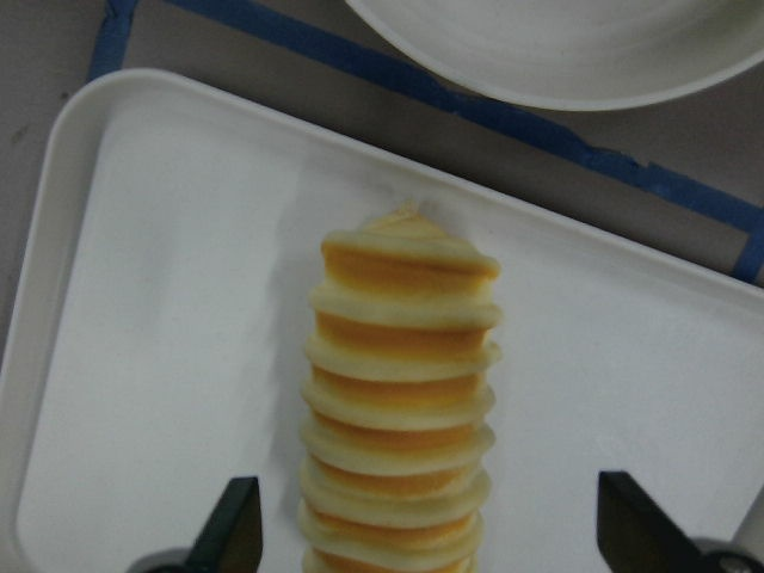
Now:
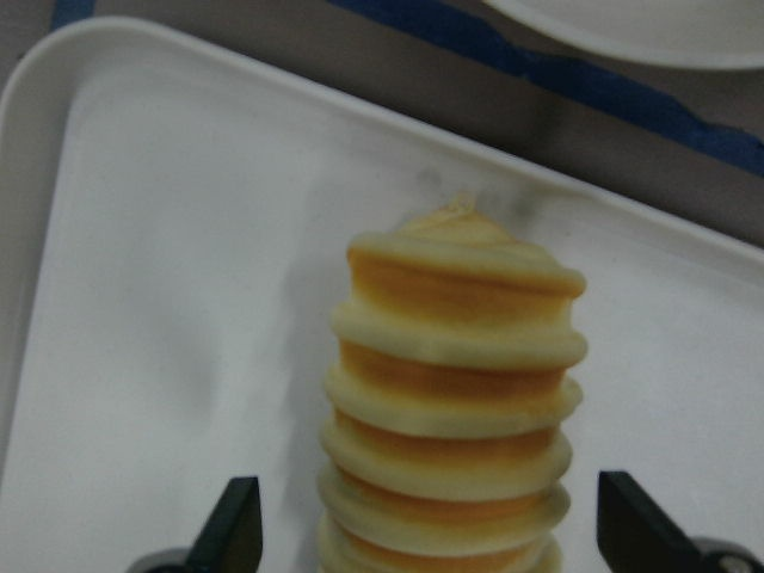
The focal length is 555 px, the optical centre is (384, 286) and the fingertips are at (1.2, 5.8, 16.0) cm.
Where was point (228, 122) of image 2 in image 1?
[228, 147]
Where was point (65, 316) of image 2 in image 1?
[92, 303]
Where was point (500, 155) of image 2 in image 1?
[438, 173]
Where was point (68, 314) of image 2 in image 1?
[95, 301]
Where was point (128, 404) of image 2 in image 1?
[143, 375]
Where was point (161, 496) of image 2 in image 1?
[169, 453]
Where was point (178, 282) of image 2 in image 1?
[186, 273]
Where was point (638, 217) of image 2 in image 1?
[542, 219]
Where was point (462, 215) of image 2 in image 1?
[408, 217]
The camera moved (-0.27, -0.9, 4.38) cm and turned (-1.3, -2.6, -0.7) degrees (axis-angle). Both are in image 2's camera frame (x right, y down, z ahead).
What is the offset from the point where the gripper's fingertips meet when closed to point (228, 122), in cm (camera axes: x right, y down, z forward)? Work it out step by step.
In image 1: (228, 147)
Lens distortion: small
Without the rotation = (228, 147) rotated by (1.3, 2.6, 0.7) degrees = (256, 133)
Parallax in x = 256 - 228 = 28 px
Pixels from centre = 256 - 384 = -128 px
Depth = (focal length × move right - pixels from centre × move ahead) / parallax = (555 × (-0.27) - (-128) × 4.38) / 28 = (-149.85 - (-560.64)) / 28 = 410.79 / 28 = 14.7 cm
Right of the camera = (x - centre x) × depth / focal length = (228 - 384) × 14.7 / 555 = -4.1 cm
Down from the camera = (y - centre y) × depth / focal length = (122 - 286) × 14.7 / 555 = -4.3 cm
Offset = (right, down, depth) - fingertips = (-4.1, -4.3, 14.7) - (1.2, 5.8, 16.0) = (-5.3, -10.1, -1.3) cm
Between the fingers? no
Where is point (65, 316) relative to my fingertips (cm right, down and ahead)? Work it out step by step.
In image 1: (92, 303)
Lens distortion: small
Without the rotation = (92, 303) rotated by (1.3, 2.6, 0.7) degrees = (123, 287)
Parallax in x = 123 - 65 = 58 px
Pixels from centre = 123 - 384 = -261 px
Depth = (focal length × move right - pixels from centre × move ahead) / parallax = (555 × (-0.27) - (-261) × 4.38) / 58 = (-149.85 - (-1143.18)) / 58 = 993.33 / 58 = 17.1 cm
Right of the camera = (x - centre x) × depth / focal length = (65 - 384) × 17.1 / 555 = -9.8 cm
Down from the camera = (y - centre y) × depth / focal length = (316 - 286) × 17.1 / 555 = 0.9 cm
Offset = (right, down, depth) - fingertips = (-9.8, 0.9, 17.1) - (1.2, 5.8, 16.0) = (-11.0, -4.9, 1.1) cm
Between the fingers? no
